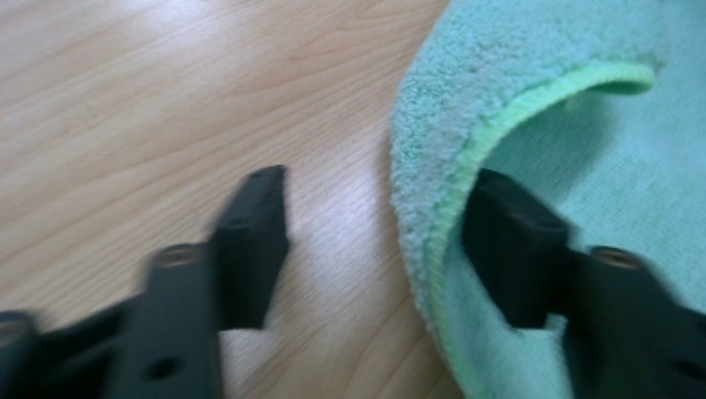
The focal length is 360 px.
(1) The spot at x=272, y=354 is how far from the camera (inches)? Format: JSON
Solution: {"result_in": 4.3}
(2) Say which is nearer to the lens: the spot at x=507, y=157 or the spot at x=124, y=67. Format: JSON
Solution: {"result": "spot at x=507, y=157"}
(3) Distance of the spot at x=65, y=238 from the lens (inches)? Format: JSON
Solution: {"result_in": 4.8}
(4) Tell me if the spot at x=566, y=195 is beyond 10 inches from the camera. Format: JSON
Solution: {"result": false}
